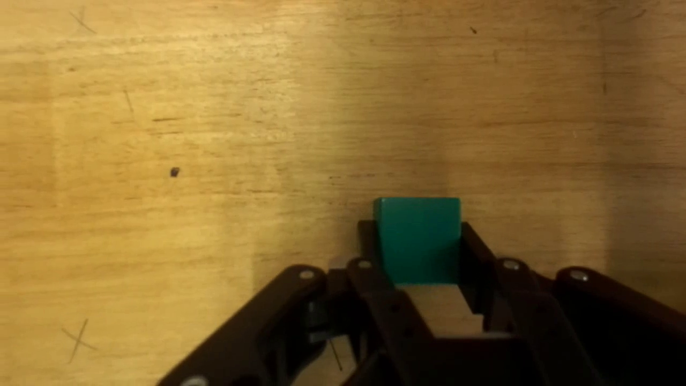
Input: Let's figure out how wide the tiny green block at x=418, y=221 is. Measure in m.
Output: 0.031 m.
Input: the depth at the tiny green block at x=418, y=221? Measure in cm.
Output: 15.1 cm.
